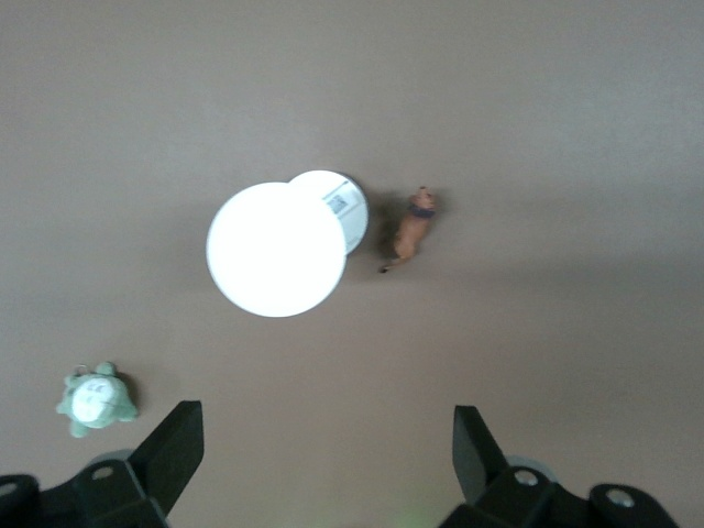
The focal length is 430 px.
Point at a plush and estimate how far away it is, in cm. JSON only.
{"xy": [97, 399], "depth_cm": 61.4}
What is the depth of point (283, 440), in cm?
66.8
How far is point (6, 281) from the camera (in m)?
0.646
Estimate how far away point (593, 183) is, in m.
0.543
